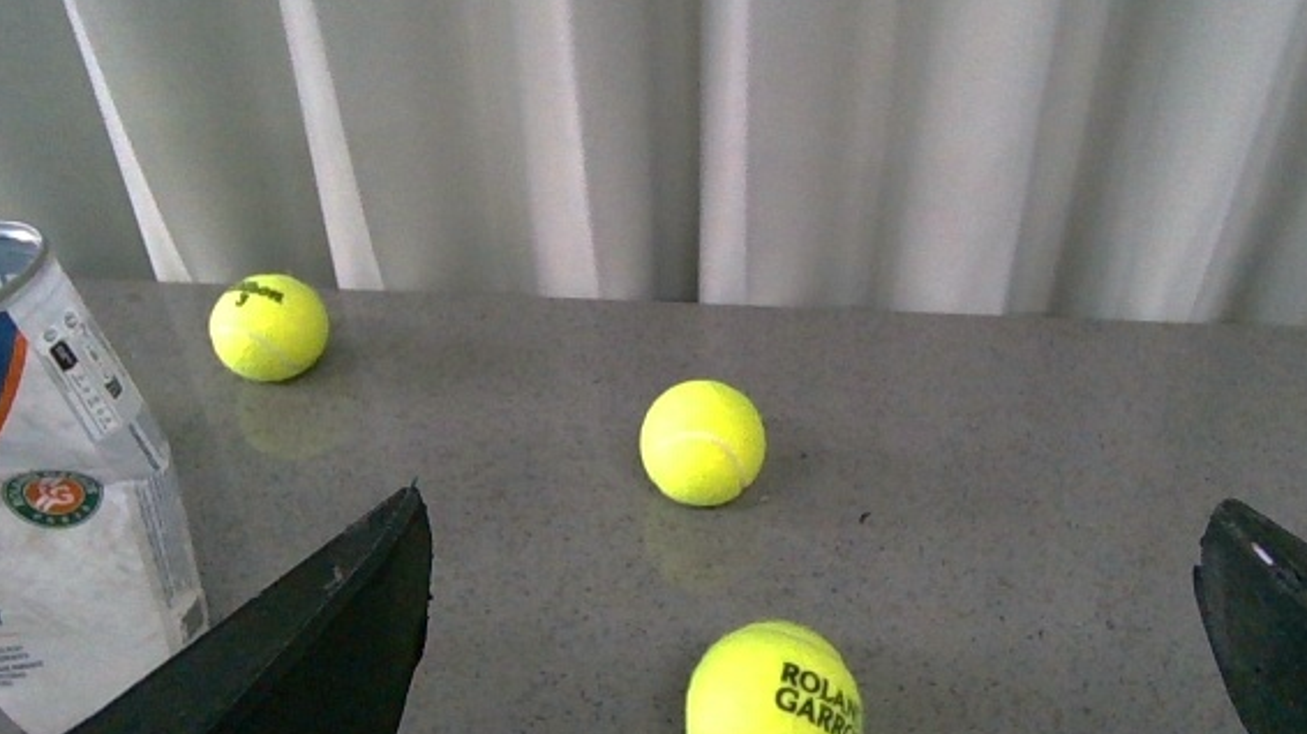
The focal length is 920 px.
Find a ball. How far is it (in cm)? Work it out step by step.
Position in the image: (777, 716)
Opposite edges: (686, 717), (862, 717)
Apparent span = 862 − 686 = 176 px
Physical span ≈ 6.7 cm
Distance = focal length × physical span ÷ apparent span = 920 × 6.7 ÷ 176 = 35.0 cm
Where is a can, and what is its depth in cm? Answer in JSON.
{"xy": [93, 592], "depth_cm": 32.2}
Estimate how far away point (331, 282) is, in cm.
75.0
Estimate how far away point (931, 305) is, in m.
0.731
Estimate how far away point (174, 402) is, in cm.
59.3
